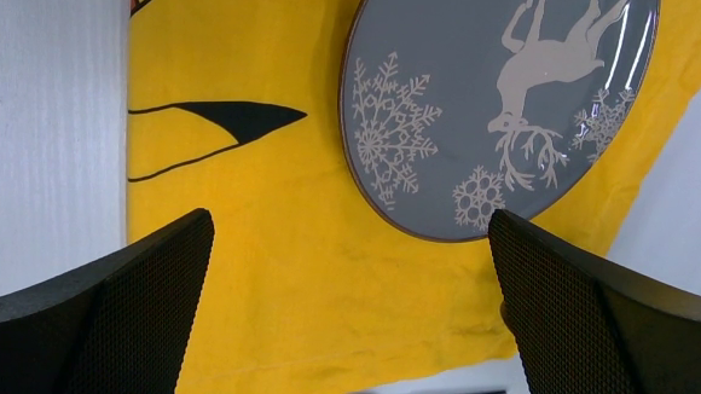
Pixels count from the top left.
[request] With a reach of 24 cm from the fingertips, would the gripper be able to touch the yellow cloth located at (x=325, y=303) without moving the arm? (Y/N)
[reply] Y
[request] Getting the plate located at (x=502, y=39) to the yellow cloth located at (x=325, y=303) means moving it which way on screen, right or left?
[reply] left
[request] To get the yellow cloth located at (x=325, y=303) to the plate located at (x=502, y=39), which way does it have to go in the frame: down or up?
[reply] up
